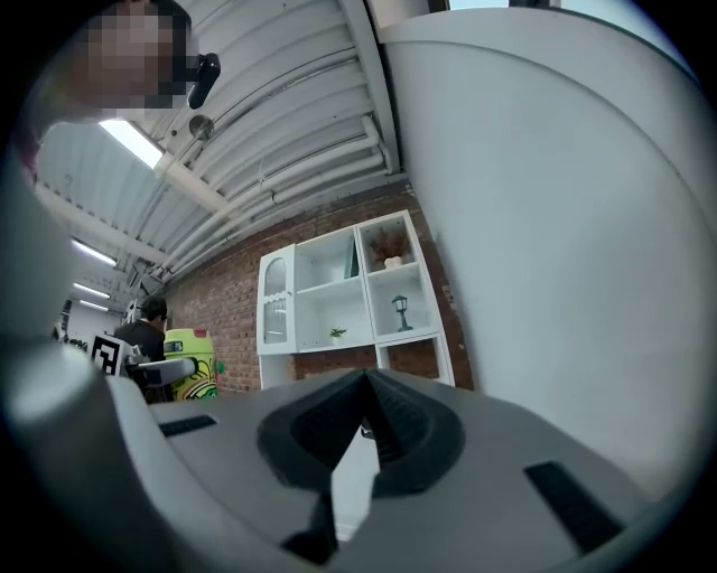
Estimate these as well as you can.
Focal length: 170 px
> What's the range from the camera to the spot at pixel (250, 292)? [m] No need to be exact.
Approximately 1.48 meters.
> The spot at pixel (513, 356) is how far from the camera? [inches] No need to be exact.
Approximately 17 inches.
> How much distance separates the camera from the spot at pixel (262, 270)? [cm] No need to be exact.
Approximately 105 centimeters.
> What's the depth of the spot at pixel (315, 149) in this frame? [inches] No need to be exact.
Approximately 52 inches.
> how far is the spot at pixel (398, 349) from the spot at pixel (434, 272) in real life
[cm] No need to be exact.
Approximately 55 centimeters.
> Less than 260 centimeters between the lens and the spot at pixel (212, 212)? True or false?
True.
